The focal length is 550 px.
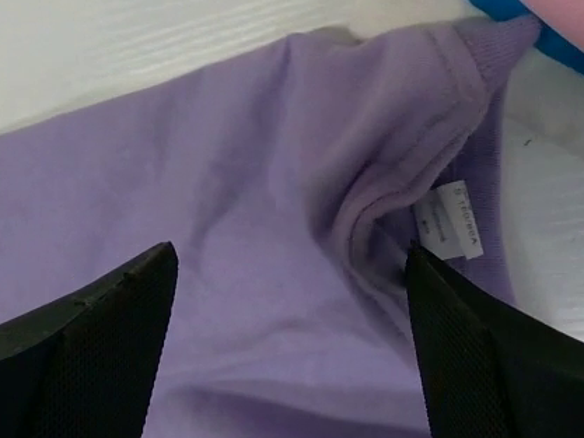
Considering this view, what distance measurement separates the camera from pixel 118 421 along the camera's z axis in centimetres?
11.0

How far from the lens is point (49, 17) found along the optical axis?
0.718 ft

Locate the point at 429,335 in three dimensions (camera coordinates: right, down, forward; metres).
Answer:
(0.030, 0.025, 0.120)

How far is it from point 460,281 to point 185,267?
0.133 m

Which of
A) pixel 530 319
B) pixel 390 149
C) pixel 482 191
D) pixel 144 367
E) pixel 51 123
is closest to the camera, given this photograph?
pixel 530 319

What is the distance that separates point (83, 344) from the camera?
9.3 cm

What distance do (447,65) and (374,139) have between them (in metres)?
0.027

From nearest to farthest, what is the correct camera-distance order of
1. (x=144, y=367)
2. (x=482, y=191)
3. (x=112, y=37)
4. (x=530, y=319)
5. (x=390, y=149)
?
(x=530, y=319) → (x=144, y=367) → (x=390, y=149) → (x=482, y=191) → (x=112, y=37)

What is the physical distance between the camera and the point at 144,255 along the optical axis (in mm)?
139

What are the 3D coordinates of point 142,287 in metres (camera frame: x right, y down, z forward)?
(-0.033, 0.015, 0.123)

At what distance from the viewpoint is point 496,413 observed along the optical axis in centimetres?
7.8

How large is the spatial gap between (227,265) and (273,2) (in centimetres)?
10.0

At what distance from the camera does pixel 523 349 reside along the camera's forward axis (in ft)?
0.261

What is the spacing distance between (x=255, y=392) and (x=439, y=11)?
160 millimetres

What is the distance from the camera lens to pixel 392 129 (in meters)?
0.149

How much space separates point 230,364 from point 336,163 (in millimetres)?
111

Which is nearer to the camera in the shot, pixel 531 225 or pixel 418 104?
pixel 418 104

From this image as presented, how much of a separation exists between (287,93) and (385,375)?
0.110 m

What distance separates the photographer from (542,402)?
2.44 inches

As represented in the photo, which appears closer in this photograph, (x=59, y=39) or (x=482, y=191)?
(x=482, y=191)

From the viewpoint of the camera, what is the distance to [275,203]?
203 mm

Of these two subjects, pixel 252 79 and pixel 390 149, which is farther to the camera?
pixel 252 79

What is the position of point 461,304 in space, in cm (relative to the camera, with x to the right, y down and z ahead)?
(3.1, 1.6, 10.0)
